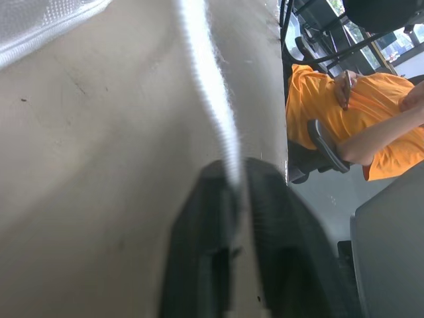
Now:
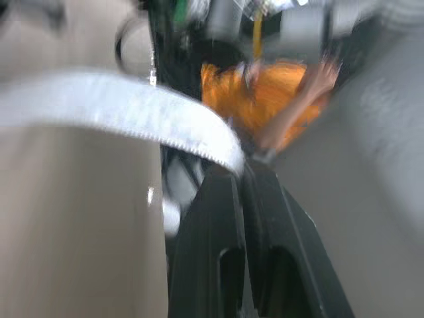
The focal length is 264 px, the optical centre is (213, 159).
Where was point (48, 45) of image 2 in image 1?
out of view
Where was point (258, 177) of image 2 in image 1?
on the gripper
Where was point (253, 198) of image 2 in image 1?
on the gripper
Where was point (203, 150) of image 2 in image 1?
moved
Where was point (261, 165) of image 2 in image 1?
on the gripper
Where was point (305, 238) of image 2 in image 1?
on the gripper
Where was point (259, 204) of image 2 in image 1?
on the gripper
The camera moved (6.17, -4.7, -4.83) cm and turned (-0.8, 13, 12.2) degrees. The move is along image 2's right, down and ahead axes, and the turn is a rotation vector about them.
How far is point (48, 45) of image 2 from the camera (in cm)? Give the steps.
Same point in image 1: out of view, so can't triangulate
Depth ~ 26.9 cm
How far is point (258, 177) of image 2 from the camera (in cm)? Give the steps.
Same point in image 1: it moves with the camera, so can't triangulate
Depth ~ 7.3 cm
